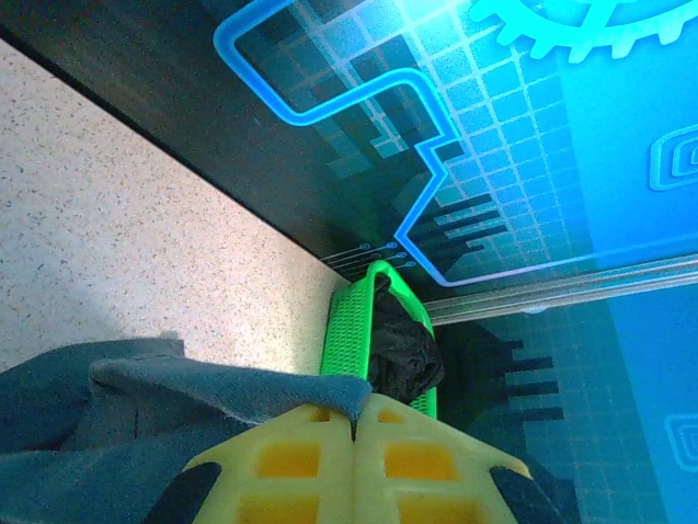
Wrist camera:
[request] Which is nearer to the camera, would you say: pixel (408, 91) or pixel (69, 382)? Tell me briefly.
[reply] Pixel (69, 382).
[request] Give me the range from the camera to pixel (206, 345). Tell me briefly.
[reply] That's 475 millimetres.
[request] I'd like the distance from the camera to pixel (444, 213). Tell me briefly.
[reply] 602 millimetres from the camera.
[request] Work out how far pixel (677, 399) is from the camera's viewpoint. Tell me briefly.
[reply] I'd estimate 632 millimetres.
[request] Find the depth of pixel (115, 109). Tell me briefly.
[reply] Roughly 438 millimetres from the viewpoint.
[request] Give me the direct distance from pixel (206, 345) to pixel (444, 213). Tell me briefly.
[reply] approx 359 millimetres
